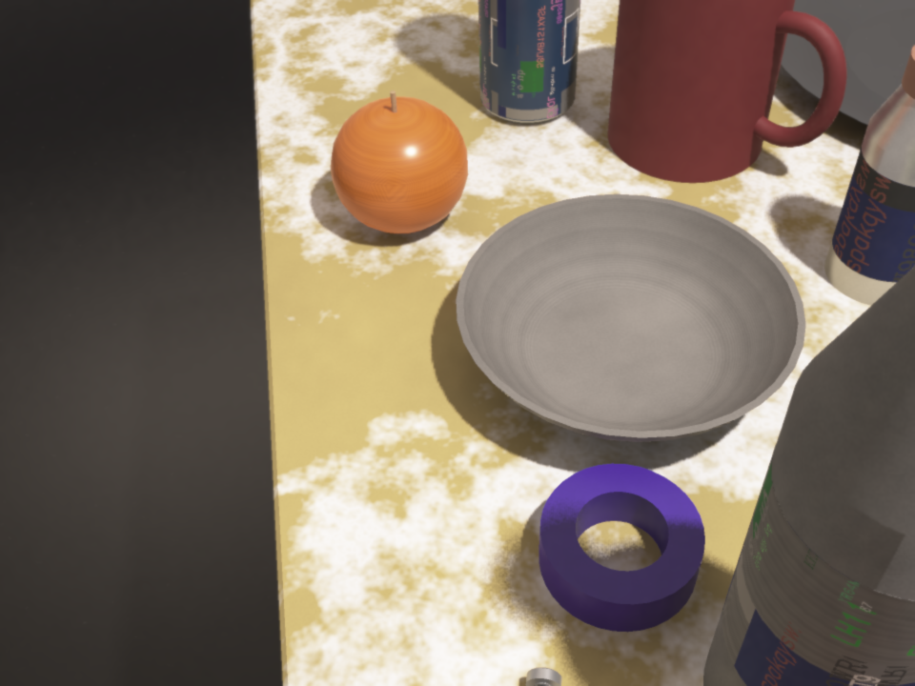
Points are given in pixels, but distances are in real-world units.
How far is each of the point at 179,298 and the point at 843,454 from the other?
1.445 meters

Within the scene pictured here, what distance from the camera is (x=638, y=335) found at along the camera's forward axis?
1.396ft

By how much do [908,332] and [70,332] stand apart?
1.484m

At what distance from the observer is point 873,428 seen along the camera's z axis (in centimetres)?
19.9

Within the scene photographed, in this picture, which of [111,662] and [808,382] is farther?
[111,662]

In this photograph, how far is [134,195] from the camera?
1737mm

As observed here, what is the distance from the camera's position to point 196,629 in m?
1.164

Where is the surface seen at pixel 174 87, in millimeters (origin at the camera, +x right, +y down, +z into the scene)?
(-563, -510, 1974)

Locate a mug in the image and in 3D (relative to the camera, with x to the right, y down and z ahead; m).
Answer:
(710,85), at (0.118, -0.120, 0.461)

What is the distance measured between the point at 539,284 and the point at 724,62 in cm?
13.4

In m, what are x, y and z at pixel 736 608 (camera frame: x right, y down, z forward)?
(0.078, 0.074, 0.276)

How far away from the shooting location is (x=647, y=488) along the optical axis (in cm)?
35.4

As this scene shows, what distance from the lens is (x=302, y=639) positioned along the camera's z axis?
33.9 centimetres

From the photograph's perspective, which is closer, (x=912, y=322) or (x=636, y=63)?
(x=912, y=322)

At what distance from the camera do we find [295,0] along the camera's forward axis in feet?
2.129

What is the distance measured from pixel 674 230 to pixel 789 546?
9.14 inches

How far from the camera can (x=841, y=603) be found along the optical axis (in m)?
0.227
